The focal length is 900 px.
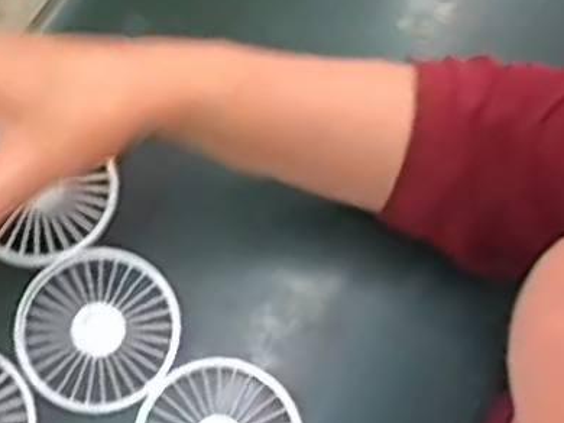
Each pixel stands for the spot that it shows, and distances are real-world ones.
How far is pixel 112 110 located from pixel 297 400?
0.201m

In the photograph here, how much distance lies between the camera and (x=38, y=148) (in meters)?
0.364

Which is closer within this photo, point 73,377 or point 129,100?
point 129,100

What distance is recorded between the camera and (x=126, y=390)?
1.583 feet

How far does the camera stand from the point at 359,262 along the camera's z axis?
508mm

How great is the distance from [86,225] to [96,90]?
0.153 metres

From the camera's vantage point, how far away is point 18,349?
48.4 cm

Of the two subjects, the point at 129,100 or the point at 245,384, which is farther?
the point at 245,384

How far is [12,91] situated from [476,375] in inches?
11.10

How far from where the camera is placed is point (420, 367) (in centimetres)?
48.7

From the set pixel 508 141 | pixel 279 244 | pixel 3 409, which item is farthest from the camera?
pixel 279 244

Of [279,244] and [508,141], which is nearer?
[508,141]

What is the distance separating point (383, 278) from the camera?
1.654 feet

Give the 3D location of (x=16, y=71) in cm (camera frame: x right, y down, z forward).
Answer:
(-10.7, -5.7, 35.7)

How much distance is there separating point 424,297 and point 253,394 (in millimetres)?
108

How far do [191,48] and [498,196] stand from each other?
153mm

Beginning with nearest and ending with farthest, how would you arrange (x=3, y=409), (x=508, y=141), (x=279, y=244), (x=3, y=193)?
(x=3, y=193), (x=508, y=141), (x=3, y=409), (x=279, y=244)

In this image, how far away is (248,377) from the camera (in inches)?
19.25

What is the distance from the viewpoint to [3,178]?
0.361 meters

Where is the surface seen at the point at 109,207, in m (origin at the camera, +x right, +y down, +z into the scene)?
(-0.099, -0.002, 0.510)

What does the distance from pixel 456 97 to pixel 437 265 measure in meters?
0.104

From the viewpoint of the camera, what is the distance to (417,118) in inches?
17.64

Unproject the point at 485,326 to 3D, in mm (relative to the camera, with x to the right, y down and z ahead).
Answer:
(109, 62, 493)
